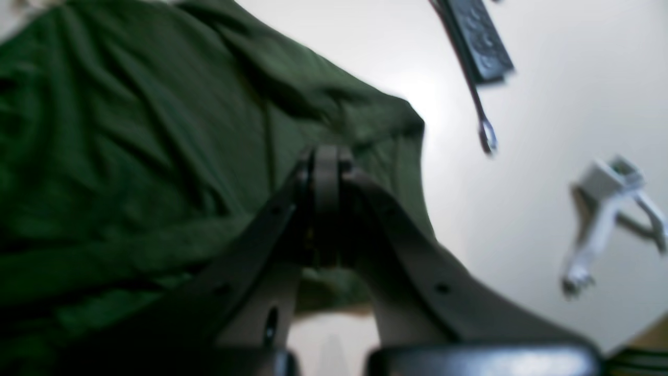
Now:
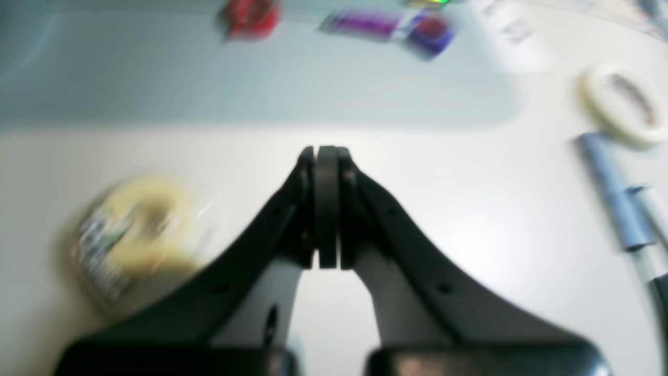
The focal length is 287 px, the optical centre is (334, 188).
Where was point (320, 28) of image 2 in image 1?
out of view
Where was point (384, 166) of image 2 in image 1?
out of view
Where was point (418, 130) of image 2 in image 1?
out of view
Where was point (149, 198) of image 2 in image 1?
out of view
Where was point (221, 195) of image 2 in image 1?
out of view
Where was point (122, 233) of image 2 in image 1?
out of view
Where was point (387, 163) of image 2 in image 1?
out of view
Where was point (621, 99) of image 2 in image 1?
out of view
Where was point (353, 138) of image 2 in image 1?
out of view
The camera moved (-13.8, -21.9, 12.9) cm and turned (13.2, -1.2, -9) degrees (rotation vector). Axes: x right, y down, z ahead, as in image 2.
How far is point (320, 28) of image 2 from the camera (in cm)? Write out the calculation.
In image 1: out of view, so can't triangulate
Depth by eye ≈ 30.6 cm
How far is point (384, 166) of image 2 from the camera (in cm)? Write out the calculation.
In image 1: out of view, so can't triangulate
Depth by eye ≈ 24.3 cm
